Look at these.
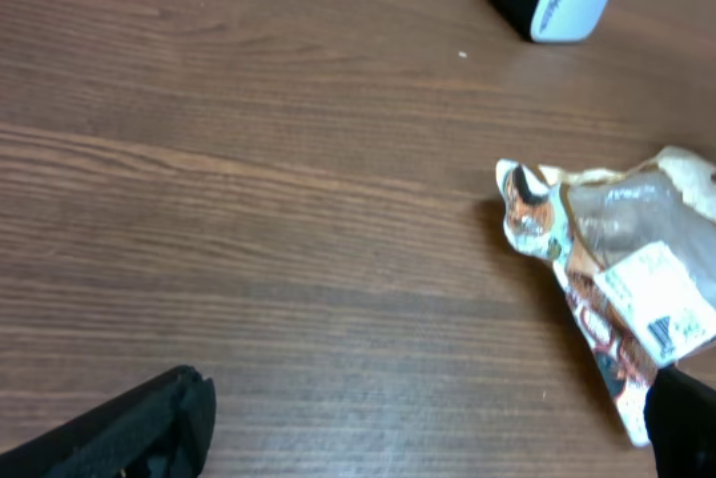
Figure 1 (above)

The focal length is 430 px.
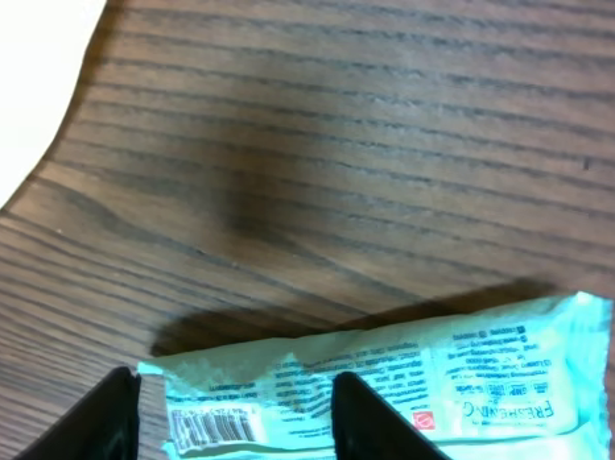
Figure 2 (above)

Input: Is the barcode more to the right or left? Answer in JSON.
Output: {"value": "left"}
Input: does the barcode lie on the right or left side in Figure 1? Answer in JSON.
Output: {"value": "right"}
